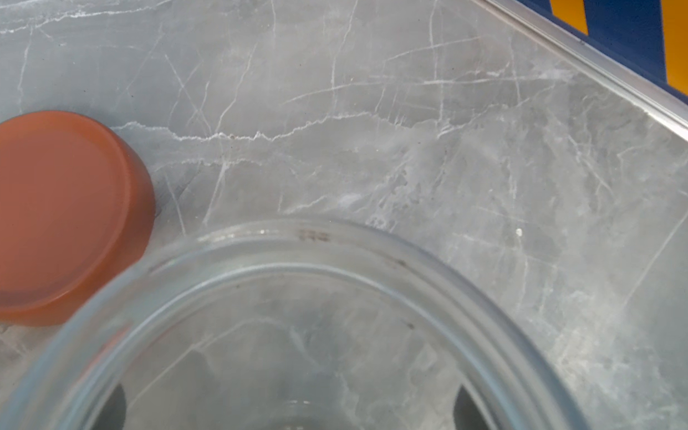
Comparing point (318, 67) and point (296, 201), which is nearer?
point (296, 201)

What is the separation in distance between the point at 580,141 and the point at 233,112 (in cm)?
17.0

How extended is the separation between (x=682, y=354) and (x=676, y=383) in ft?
0.04

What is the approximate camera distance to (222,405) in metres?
0.13

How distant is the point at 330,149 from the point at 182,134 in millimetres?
72

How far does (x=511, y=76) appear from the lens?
205 millimetres

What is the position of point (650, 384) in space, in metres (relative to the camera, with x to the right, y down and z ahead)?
(0.116, 0.060, 0.168)

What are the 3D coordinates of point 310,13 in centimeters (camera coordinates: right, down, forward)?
(-1.9, -10.5, 20.1)

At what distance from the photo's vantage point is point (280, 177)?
17.1cm

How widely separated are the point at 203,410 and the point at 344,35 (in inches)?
7.01

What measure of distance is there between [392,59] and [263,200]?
0.10 meters

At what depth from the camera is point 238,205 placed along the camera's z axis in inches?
6.45

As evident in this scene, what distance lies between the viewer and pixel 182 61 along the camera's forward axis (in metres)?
0.18

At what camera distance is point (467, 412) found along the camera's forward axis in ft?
0.33

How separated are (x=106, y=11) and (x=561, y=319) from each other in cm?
26.3

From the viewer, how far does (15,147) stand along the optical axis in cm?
13.8

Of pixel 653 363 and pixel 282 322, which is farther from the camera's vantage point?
pixel 653 363

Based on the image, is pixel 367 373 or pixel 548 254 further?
pixel 548 254

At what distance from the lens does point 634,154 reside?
0.20 metres

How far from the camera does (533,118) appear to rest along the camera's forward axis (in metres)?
0.20

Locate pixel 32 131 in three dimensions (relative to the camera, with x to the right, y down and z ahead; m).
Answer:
(-0.133, -0.033, 0.140)
